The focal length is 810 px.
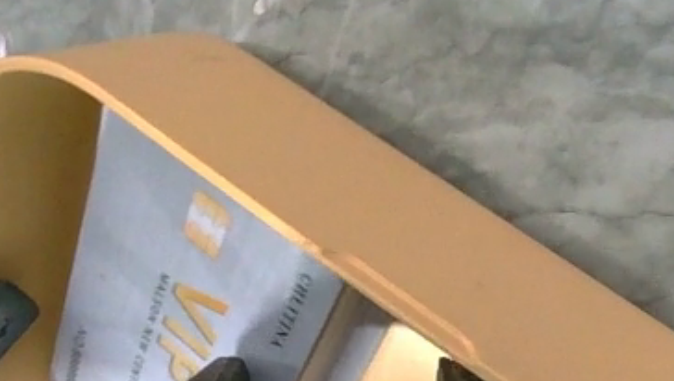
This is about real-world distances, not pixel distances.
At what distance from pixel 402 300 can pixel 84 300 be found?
8.5 centimetres

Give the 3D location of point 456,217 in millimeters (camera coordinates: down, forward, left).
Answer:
(5, 131, -20)

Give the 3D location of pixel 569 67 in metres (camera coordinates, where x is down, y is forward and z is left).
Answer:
(-0.019, 0.128, -0.037)

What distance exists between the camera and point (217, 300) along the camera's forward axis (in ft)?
0.484

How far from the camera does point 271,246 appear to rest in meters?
0.138

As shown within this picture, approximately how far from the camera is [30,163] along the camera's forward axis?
164 mm

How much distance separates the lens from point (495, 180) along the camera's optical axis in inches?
5.54

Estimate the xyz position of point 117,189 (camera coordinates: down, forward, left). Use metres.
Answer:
(0.000, 0.152, 0.041)

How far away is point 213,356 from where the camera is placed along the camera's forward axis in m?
0.152

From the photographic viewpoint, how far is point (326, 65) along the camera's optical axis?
0.154 m

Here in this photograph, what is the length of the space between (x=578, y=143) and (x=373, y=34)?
0.042 meters

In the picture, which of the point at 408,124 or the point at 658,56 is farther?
the point at 408,124

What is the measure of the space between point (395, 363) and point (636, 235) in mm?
56

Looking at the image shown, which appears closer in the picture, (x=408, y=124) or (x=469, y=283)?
(x=469, y=283)

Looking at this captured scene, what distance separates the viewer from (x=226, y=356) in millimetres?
150

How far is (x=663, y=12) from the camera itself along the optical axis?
118 mm

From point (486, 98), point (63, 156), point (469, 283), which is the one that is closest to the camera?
point (469, 283)

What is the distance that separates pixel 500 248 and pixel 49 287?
0.106m

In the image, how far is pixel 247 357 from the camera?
0.148 m

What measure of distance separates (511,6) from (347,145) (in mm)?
35

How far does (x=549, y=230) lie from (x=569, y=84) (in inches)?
1.00

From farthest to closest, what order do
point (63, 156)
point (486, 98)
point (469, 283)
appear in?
1. point (63, 156)
2. point (486, 98)
3. point (469, 283)
